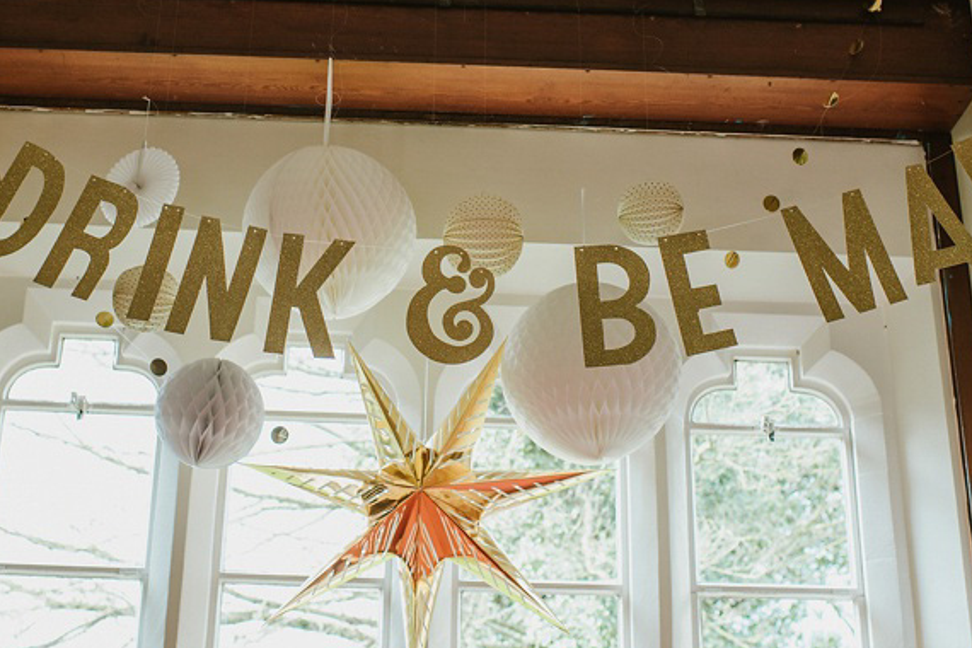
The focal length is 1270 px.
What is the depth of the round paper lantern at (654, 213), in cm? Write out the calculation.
Opposite edges: (616, 212), (684, 212)
Real size ≈ 15.9 cm
Size in pixels = 684 − 616 = 68 px
Depth = focal length × real size ÷ size in pixels = 1270 × 15.9 ÷ 68 = 297.0 cm
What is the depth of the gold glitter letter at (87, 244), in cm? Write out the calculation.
Opposite edges: (109, 180), (48, 287)
Real size ≈ 26.0 cm
Size in pixels = √((109 − 48)² + (287 − 180)²) = 123 px
Depth = focal length × real size ÷ size in pixels = 1270 × 26.0 ÷ 123 = 268.5 cm
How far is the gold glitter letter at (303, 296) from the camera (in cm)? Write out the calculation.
Opposite edges: (302, 234), (281, 353)
Real size ≈ 25.5 cm
Size in pixels = √((302 − 281)² + (353 − 234)²) = 121 px
Depth = focal length × real size ÷ size in pixels = 1270 × 25.5 ÷ 121 = 267.6 cm
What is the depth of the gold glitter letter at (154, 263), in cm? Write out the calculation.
Opposite edges: (176, 205), (136, 322)
Real size ≈ 26.3 cm
Size in pixels = √((176 − 136)² + (322 − 205)²) = 124 px
Depth = focal length × real size ÷ size in pixels = 1270 × 26.3 ÷ 124 = 269.4 cm
